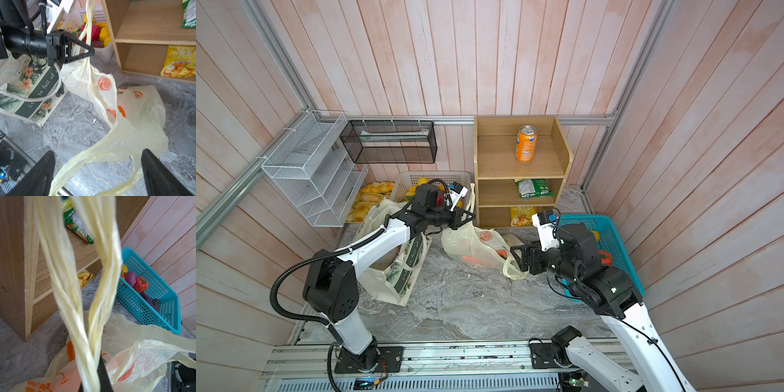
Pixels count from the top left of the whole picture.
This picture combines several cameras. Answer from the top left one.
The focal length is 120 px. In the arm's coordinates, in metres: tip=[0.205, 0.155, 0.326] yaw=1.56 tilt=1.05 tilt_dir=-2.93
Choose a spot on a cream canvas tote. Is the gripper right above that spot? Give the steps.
Cream canvas tote: pixel (24, 88)
Where the gripper would land: (133, 162)
Gap right in the image ≈ -0.322 m
Gap up in the image ≈ 0.215 m
Image right, in the arm's axes = (cos(yaw), sin(yaw)) = (cos(1.56), sin(1.56)) = (0.011, 1.000)
Image up, in the arm's axes = (-sin(yaw), cos(yaw)) = (-1.000, 0.011)
Move = gap right × image right + gap up × image up = -0.322 × (0.011, 1.000) + 0.215 × (-1.000, 0.011) = (-0.219, -0.320) m
New position = tip + move = (0.205, 0.155) + (-0.219, -0.320) = (-0.014, -0.165) m
Distance to move = √((-0.219)² + (-0.320)²) = 0.388 m
Lined up (within 0.02 m)? 0.388 ≥ 0.02, so no
